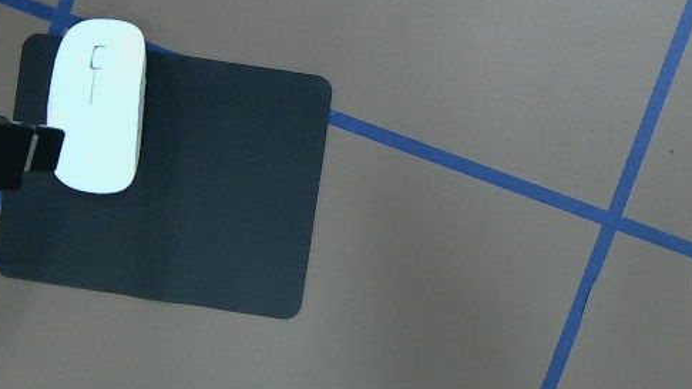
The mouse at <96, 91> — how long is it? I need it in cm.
roughly 11.1 centimetres

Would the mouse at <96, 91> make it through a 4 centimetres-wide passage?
no

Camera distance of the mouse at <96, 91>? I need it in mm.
roughly 419 millimetres

